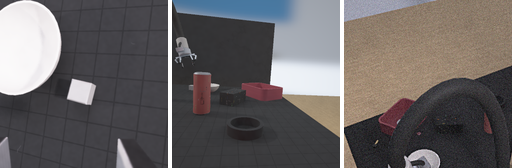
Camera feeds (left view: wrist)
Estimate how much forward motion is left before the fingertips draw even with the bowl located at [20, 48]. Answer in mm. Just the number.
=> 189
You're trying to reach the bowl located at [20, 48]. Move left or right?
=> left
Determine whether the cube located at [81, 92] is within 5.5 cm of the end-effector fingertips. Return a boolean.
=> False
